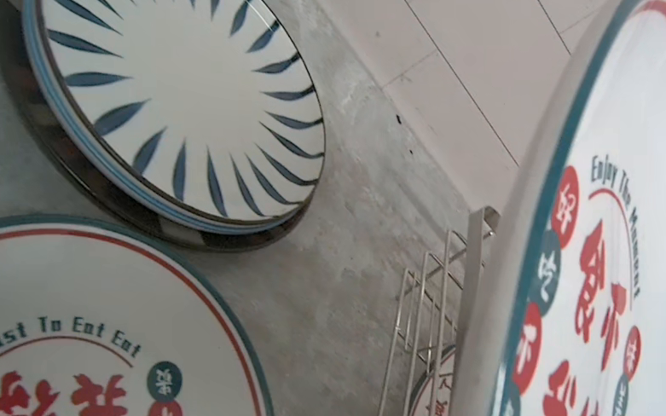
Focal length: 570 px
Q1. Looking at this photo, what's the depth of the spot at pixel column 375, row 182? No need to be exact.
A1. Roughly 21 inches.

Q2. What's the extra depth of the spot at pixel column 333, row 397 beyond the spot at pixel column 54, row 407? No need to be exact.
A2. Roughly 5 inches.

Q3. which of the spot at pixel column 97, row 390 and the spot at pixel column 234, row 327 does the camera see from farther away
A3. The spot at pixel column 234, row 327.

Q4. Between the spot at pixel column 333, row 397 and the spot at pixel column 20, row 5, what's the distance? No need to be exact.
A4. Roughly 11 inches.

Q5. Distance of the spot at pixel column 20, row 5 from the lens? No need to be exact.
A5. Roughly 12 inches.

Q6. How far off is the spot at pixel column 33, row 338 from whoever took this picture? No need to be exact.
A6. Roughly 11 inches.

